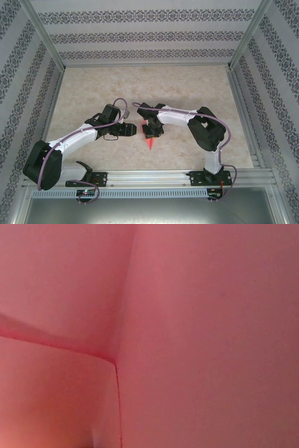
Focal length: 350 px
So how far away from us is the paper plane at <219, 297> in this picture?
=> Close to 59 mm.
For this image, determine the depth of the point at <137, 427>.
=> About 70 mm from the camera.
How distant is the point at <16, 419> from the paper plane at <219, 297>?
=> Approximately 62 mm.
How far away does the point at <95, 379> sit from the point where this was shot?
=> Somewhere near 80 mm.
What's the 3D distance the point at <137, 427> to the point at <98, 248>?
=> I'd say 37 mm.
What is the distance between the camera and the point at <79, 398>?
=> Close to 82 mm.
